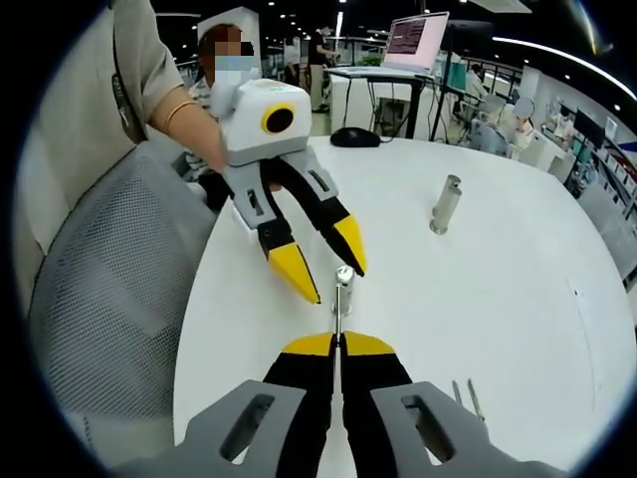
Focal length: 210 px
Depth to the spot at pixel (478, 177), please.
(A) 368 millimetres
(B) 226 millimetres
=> A
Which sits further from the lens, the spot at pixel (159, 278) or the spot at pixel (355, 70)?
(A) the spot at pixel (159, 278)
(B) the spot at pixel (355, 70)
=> B
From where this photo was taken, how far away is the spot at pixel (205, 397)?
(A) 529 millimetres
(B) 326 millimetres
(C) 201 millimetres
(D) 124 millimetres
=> D
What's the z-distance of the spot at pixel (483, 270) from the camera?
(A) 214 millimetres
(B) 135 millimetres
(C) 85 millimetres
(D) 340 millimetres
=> A
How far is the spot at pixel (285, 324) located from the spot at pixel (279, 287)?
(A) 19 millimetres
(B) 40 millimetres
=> B
